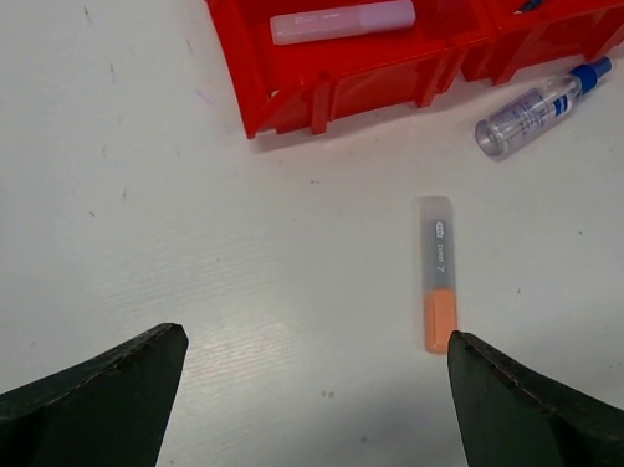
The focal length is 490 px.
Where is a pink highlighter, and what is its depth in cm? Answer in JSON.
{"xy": [376, 18], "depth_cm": 38.9}
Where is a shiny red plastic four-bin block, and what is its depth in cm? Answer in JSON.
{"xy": [290, 87], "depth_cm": 31.7}
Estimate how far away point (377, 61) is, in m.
0.315
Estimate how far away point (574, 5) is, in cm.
33.3
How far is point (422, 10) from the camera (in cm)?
39.1
